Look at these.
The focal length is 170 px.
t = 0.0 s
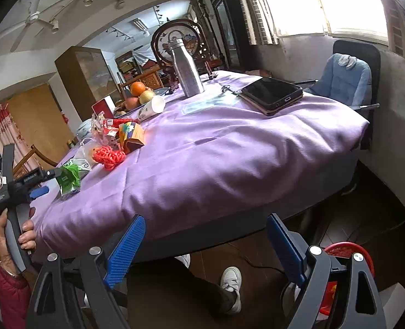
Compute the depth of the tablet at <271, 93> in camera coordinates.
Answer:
Maybe 28.1 centimeters.
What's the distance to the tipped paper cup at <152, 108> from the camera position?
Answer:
Maybe 47.9 centimeters.
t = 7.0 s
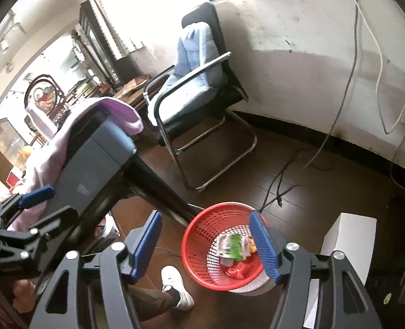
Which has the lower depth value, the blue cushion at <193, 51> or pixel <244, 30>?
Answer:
The closer one is pixel <244, 30>.
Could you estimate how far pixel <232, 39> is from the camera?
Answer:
I'd say 72.1 centimeters.
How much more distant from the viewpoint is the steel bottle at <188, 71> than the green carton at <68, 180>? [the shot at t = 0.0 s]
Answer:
That's about 23.7 centimeters.
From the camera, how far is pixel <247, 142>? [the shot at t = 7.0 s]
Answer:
The camera is 111.4 centimeters from pixel <247, 142>.
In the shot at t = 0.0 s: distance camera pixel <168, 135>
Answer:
Looks like 32.0 centimeters.
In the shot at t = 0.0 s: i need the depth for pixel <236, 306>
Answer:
54.7 centimeters from the camera.
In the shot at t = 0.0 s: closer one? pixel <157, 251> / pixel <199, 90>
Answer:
Pixel <157, 251> is in front.
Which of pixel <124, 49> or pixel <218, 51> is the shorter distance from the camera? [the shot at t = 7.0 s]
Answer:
Pixel <218, 51> sits closer.
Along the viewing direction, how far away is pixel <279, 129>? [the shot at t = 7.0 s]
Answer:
Roughly 100.5 centimeters.
